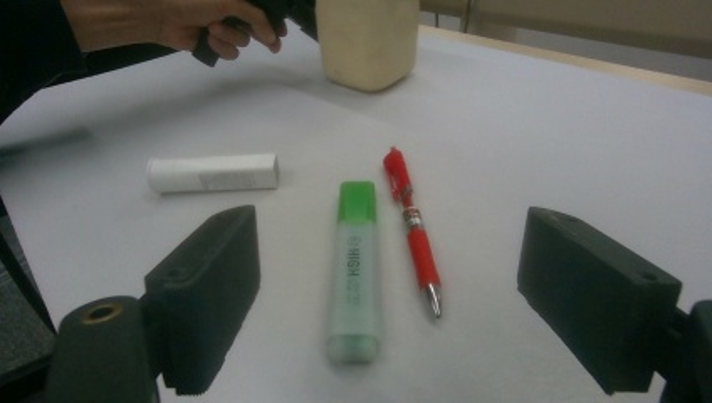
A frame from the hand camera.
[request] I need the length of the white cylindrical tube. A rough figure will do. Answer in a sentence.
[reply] It comes to about 0.09 m.
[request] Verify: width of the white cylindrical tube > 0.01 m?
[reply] Yes.
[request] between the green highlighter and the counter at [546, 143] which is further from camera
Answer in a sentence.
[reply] The counter is further.
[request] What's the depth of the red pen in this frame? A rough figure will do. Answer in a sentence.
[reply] The camera is 0.22 m from the red pen.
